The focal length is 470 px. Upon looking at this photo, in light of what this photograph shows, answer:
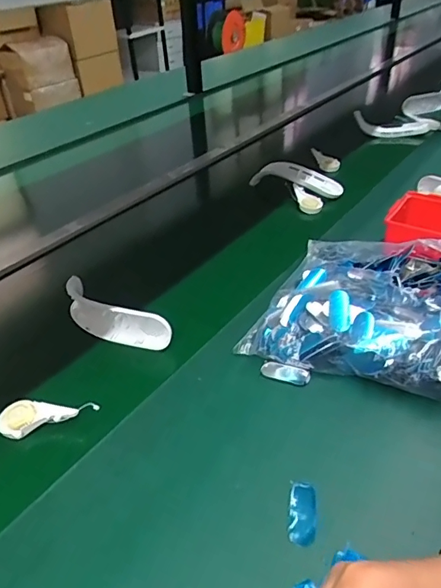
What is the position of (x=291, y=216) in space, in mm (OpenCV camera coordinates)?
(141, -152, 916)

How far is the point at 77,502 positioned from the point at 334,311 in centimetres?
34.8

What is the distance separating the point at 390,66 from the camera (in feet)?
6.287

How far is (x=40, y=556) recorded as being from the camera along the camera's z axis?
0.401 meters

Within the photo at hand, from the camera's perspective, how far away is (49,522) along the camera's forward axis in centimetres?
42.1

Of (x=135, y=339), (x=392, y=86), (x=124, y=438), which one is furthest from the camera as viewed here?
(x=392, y=86)

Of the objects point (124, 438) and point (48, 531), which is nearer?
point (48, 531)

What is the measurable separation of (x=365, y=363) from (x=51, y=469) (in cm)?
37.3

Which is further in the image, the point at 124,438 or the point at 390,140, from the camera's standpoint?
the point at 390,140

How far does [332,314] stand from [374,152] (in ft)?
2.722

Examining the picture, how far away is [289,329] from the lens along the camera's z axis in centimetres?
56.8

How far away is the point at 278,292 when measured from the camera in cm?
63.7

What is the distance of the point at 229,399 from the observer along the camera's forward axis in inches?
21.46

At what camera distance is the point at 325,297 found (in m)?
0.598

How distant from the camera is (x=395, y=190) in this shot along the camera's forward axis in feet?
3.564

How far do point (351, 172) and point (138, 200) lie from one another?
0.635 m

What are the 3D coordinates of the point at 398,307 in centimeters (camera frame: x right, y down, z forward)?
(21.5, 1.7, 56.5)

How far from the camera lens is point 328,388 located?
544 millimetres

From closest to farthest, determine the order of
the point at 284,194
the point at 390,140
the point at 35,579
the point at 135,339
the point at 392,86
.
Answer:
the point at 35,579 → the point at 135,339 → the point at 284,194 → the point at 390,140 → the point at 392,86

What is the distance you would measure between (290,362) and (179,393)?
138mm

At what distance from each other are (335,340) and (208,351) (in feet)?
0.515

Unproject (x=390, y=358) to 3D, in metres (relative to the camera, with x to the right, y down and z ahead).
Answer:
(0.188, 0.072, 0.514)
